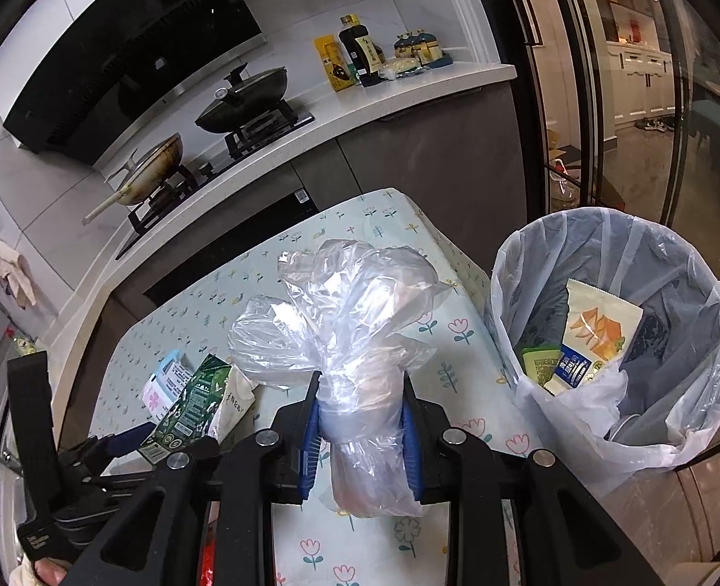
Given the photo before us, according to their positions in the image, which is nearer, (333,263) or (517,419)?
(333,263)

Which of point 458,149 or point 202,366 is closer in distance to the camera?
point 202,366

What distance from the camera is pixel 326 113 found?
0.669 metres

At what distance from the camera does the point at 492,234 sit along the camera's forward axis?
930 mm

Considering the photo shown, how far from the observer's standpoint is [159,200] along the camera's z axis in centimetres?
82.5

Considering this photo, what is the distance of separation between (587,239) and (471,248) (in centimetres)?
72.5

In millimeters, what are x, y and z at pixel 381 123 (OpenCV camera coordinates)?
(50, -396, 617)

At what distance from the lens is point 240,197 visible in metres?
0.655

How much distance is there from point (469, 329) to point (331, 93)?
1.132m

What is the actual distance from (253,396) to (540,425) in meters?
0.225

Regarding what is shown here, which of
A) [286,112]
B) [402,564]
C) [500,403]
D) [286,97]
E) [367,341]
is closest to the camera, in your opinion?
[367,341]

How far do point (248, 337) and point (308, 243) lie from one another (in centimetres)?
26.6

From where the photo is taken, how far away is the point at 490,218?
88.2 cm

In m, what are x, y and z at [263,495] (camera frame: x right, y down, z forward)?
(-0.022, 0.046, 0.054)

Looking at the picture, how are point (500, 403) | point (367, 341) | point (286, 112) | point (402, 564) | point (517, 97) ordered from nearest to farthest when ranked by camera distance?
1. point (367, 341)
2. point (402, 564)
3. point (500, 403)
4. point (517, 97)
5. point (286, 112)

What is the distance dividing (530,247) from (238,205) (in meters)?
0.642

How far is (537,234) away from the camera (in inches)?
9.71

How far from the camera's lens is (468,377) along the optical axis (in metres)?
0.186

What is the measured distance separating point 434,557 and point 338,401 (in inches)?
5.15

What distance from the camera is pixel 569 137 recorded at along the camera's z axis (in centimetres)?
149.6

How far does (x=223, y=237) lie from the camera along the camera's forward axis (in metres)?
0.711

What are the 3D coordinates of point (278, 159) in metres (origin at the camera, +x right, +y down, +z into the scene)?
(-0.182, -0.302, 0.611)

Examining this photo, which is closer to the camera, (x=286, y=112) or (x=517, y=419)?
(x=517, y=419)
